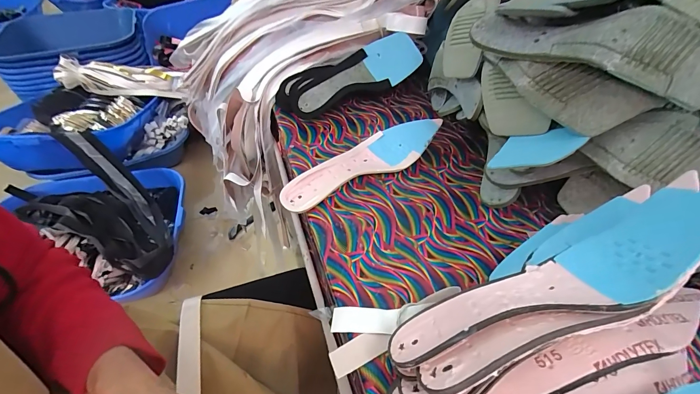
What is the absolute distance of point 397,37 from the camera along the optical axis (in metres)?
0.541

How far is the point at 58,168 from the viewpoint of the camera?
3.810 ft

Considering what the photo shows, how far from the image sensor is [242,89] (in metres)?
0.564

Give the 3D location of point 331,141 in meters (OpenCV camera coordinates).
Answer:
(-0.029, -0.086, 0.495)

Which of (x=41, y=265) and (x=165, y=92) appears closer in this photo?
(x=41, y=265)

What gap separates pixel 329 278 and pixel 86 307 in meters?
0.214

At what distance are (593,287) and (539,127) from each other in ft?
0.629

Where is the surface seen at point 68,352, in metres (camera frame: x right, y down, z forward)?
(-0.222, 0.122, 0.252)

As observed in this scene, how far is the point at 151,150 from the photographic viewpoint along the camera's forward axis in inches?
52.10

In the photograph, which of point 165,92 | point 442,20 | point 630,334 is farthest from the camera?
point 165,92

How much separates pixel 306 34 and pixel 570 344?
1.800ft

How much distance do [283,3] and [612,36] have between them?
19.63 inches

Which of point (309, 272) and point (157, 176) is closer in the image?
point (309, 272)

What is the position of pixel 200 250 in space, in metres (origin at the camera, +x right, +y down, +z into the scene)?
(-0.563, 0.201, 1.200)

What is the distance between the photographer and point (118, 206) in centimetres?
102.2

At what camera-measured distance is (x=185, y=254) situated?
3.895 ft

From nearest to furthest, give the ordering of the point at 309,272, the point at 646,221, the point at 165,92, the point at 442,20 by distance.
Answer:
the point at 646,221 < the point at 309,272 < the point at 442,20 < the point at 165,92

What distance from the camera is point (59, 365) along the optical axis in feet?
0.821

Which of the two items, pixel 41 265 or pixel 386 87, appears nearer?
pixel 41 265

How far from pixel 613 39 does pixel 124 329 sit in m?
0.486

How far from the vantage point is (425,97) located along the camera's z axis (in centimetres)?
59.4

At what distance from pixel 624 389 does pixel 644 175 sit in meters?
0.194

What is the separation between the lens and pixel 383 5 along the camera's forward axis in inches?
20.81
